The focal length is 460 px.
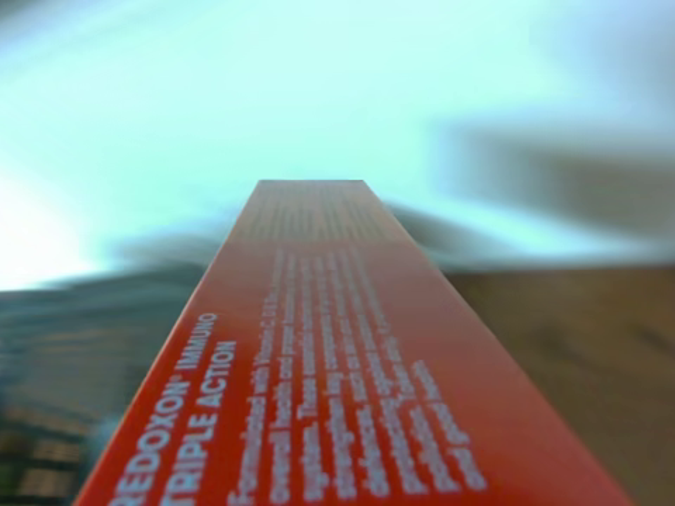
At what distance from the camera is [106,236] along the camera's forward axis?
23.34 inches

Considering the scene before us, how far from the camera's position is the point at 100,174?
47.2 centimetres

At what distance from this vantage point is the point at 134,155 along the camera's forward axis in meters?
0.434

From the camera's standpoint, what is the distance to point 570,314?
0.442 metres

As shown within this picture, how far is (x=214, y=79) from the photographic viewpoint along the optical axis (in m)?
0.337

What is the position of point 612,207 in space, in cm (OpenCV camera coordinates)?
(23.1, -3.8, 37.7)

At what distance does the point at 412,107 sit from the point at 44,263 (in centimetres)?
66.4

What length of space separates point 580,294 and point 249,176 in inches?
13.50

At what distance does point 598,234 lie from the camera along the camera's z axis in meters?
0.409

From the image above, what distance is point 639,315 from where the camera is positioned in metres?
0.415

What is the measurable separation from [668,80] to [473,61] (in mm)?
117

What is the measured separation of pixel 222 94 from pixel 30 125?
8.44 inches

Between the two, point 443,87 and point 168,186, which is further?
point 168,186

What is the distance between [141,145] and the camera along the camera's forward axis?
0.419m

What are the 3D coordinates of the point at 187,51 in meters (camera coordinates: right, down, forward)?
(-0.105, -0.142, 0.320)

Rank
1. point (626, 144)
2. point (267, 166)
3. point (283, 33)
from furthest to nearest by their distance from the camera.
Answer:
point (267, 166) → point (626, 144) → point (283, 33)

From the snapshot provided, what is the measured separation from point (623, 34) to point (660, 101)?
60 mm

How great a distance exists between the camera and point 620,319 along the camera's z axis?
42.0 cm

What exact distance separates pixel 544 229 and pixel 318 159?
0.713 feet

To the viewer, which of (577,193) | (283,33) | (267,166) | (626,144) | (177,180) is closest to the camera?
(283,33)

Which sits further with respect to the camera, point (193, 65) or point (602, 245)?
point (602, 245)

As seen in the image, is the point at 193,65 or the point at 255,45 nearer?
the point at 255,45

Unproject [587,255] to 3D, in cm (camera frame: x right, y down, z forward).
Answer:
(24.4, 0.2, 43.9)
